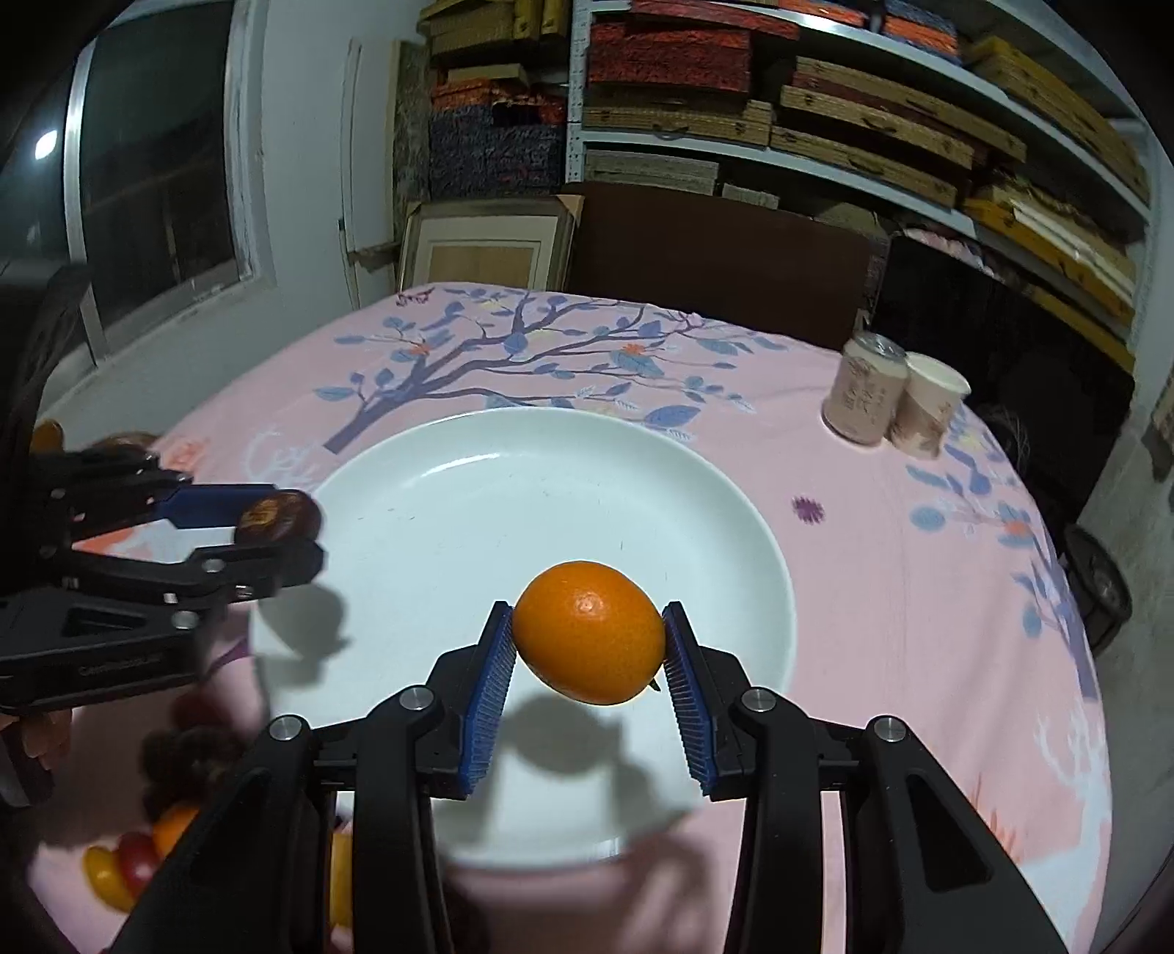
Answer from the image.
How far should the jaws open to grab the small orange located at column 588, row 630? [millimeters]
38
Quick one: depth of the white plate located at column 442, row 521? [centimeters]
25
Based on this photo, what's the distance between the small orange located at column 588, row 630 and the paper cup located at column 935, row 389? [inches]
15
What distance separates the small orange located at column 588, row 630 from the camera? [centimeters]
10
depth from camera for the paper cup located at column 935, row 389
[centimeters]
30
